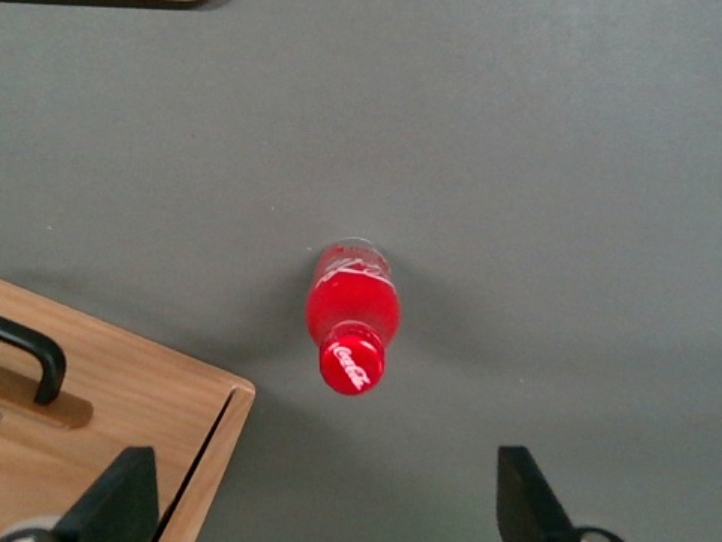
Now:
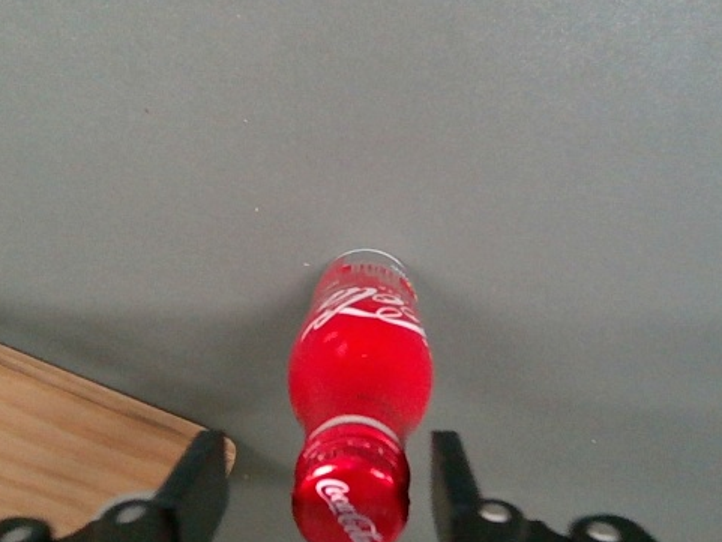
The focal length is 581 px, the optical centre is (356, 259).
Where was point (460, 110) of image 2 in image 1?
[420, 136]
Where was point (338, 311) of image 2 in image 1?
[339, 270]
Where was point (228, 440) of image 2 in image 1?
[249, 382]
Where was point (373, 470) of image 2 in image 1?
[364, 343]
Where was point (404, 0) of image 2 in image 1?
[380, 58]
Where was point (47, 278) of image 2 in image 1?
[113, 259]
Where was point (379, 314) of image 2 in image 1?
[365, 272]
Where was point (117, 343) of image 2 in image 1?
[165, 308]
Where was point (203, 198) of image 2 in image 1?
[232, 200]
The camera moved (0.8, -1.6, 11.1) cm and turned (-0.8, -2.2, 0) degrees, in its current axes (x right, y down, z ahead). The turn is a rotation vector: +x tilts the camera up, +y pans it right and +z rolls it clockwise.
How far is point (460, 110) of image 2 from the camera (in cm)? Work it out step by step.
Match in image 1: (420, 136)
Lens distortion: small
Corrected for the turn = (420, 136) rotated by (0.8, 2.2, 0) degrees = (443, 127)
Parallax in x = 443 - 460 = -17 px
Pixels from centre = 443 - 356 = 87 px
Depth = (focal length · move right - pixels from centre · move ahead) / parallax = (581 · 0.8 - 87 · 11.1) / (-17) = (464.8 - 965.7) / (-17) = -500.9 / (-17) = 29.5 cm
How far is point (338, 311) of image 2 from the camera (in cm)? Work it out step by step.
Match in image 1: (339, 270)
Lens distortion: small
Corrected for the turn = (339, 270) rotated by (0.8, 2.2, 0) degrees = (361, 262)
Parallax in y = 262 - 311 = -49 px
Pixels from centre = 262 - 259 = 3 px
Depth = (focal length · move down - pixels from centre · move ahead) / parallax = (581 · (-1.6) - 3 · 11.1) / (-49) = (-929.6 - 33.3) / (-49) = -962.9 / (-49) = 19.7 cm
